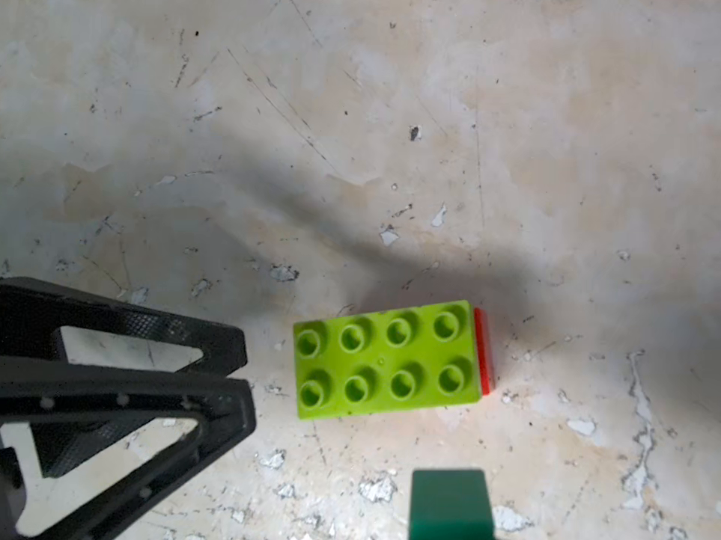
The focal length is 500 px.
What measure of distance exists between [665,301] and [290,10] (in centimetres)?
21.6

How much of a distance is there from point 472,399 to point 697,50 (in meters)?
0.16

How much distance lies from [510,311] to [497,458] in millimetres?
56

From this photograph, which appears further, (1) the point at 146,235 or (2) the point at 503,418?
(1) the point at 146,235

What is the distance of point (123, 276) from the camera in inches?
10.76

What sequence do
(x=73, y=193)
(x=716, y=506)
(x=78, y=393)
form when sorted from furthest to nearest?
(x=73, y=193) → (x=716, y=506) → (x=78, y=393)

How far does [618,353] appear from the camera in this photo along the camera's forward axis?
0.18m

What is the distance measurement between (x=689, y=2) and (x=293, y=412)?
0.23 m

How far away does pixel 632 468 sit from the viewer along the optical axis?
0.18 meters

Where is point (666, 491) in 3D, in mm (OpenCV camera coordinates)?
(115, 77, 172)

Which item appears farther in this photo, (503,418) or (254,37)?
(254,37)

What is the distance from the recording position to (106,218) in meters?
0.28

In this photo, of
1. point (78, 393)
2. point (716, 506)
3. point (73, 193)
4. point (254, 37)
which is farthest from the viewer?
point (73, 193)

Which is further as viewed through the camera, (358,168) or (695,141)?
(358,168)

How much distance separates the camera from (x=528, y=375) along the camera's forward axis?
0.20 metres

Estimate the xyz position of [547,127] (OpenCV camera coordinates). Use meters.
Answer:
(0.080, -0.057, 0.207)

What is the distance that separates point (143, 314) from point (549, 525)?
16.3cm

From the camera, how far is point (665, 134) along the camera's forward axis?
0.19 m

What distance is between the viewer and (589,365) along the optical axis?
0.616 feet

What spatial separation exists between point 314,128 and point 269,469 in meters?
0.15

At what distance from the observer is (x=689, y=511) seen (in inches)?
6.62

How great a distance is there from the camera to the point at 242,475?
23.4 centimetres

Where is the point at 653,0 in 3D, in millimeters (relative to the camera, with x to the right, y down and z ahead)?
(123, -106, 199)
